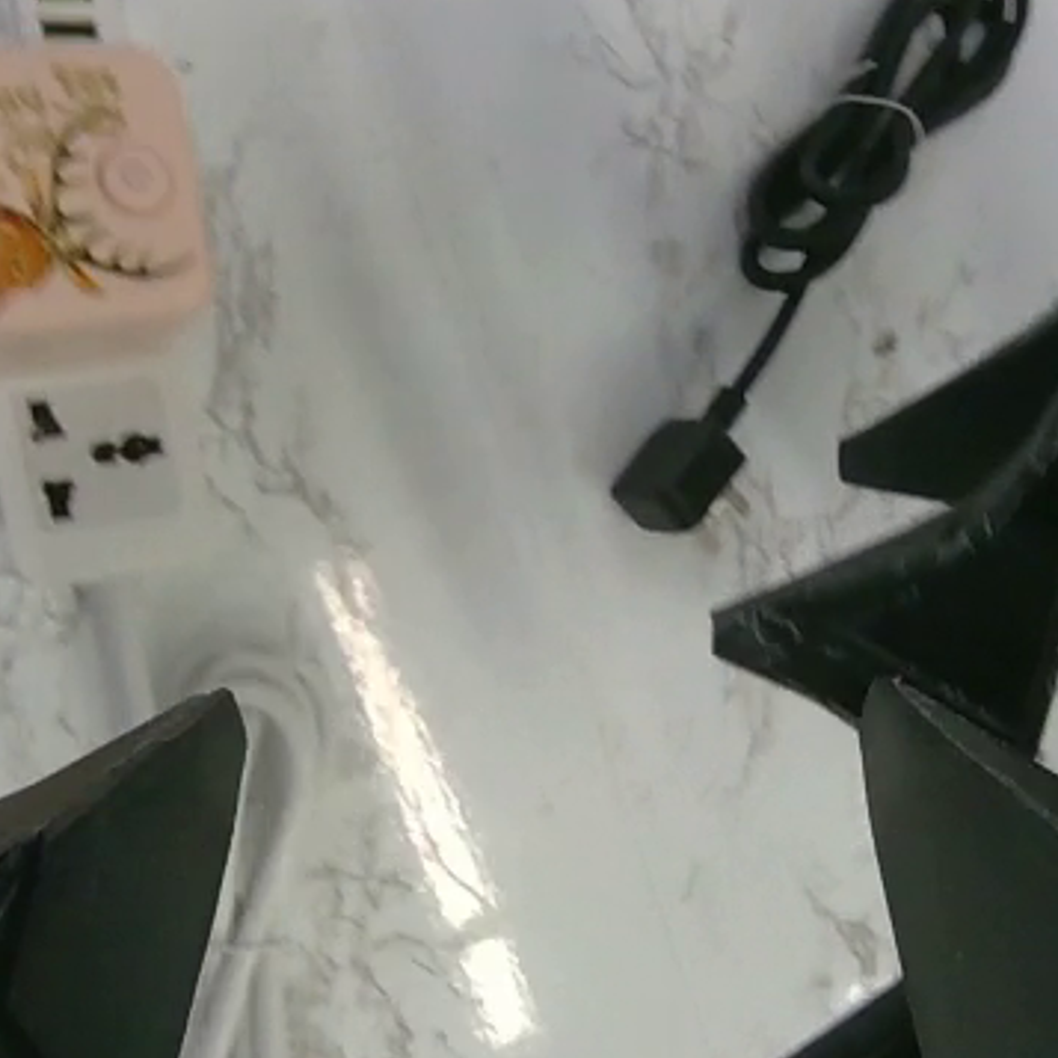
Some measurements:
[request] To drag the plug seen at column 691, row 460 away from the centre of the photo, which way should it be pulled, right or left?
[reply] right
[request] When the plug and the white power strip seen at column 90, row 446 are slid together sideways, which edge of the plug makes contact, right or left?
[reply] left
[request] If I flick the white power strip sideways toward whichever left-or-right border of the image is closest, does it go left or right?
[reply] left
